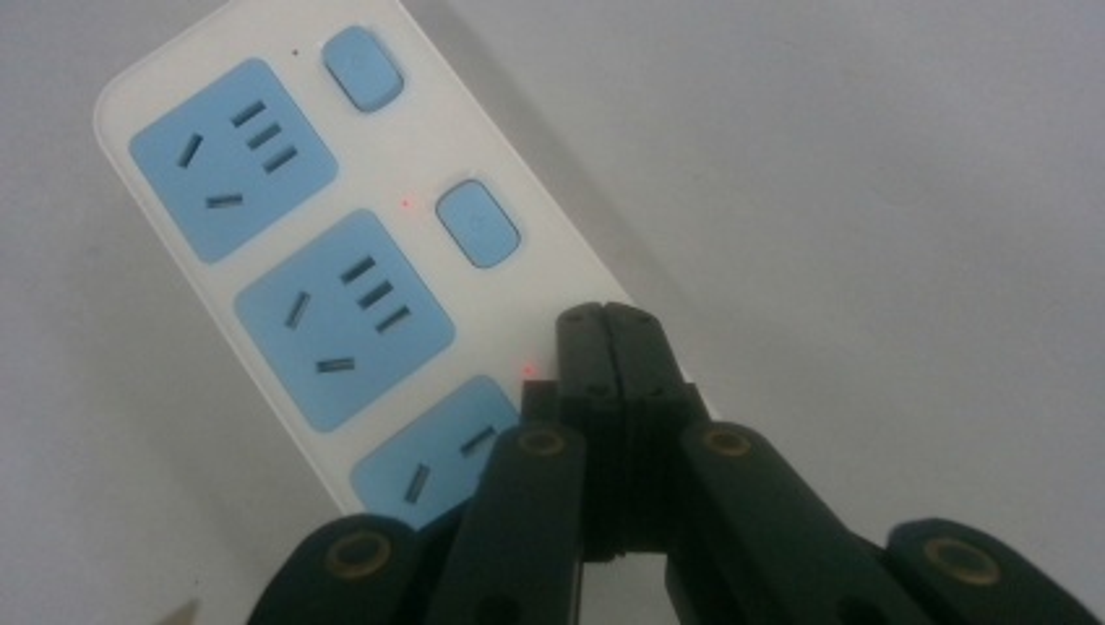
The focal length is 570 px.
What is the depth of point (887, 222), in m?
0.144
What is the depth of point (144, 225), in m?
0.146
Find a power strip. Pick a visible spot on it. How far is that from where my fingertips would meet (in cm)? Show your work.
Where the fingertips would meet: pixel (596, 345), depth ≈ 11.2 cm
Power strip: pixel (293, 279), depth ≈ 11.3 cm
Ahead = object depth − fingertip depth = 11.3 − 11.2 = 0.1 cm
Right of the fingertips ≈ -6.1 cm
Down from the fingertips ≈ -1.3 cm
Straight-line distance = √(ahead² + right² + down²) = √(0.1² + (-6.1)² + (-1.3)²) = 6.2 cm
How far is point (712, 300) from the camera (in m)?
0.142
